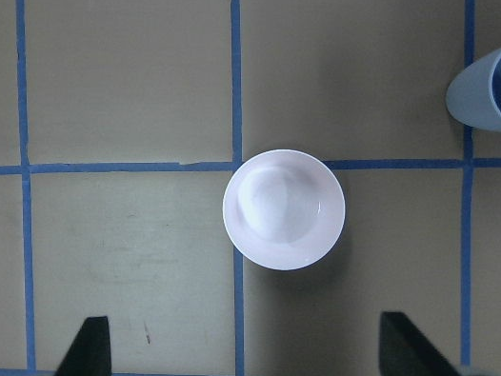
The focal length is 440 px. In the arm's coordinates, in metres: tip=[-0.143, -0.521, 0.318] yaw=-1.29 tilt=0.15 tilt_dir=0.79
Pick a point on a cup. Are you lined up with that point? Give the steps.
Cup: at (478, 92)
Spot straight below the gripper: (243, 222)
Gap right in the image ≈ 0.206 m
Gap up in the image ≈ 0.119 m
Image right, in the arm's axes = (cos(yaw), sin(yaw)) = (cos(-1.29), sin(-1.29)) = (0.277, -0.961)
Image up, in the arm's axes = (-sin(yaw), cos(yaw)) = (0.961, 0.277)
Move = gap right × image right + gap up × image up = 0.206 × (0.277, -0.961) + 0.119 × (0.961, 0.277) = (0.171, -0.165) m
New position = tip + move = (-0.143, -0.521) + (0.171, -0.165) = (0.028, -0.686) m
Length of the move = √(0.171² + (-0.165)²) = 0.238 m
Lined up (within 0.02 m)? 0.238 ≥ 0.02, so no
